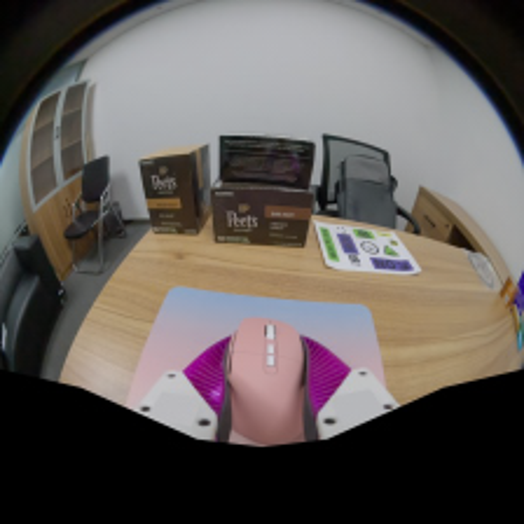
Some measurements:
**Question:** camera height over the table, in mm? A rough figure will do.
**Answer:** approx. 198mm

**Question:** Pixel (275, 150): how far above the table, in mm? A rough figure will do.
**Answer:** approx. 153mm

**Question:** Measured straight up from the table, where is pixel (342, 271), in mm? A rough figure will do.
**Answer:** approx. 0mm

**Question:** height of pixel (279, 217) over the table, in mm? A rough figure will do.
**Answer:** approx. 54mm

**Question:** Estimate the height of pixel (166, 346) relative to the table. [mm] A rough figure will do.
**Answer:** approx. 0mm

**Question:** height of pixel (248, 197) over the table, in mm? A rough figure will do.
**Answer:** approx. 85mm

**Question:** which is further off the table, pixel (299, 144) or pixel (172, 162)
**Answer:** pixel (299, 144)

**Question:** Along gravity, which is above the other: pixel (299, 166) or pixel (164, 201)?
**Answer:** pixel (299, 166)

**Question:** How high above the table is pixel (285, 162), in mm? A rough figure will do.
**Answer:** approx. 136mm

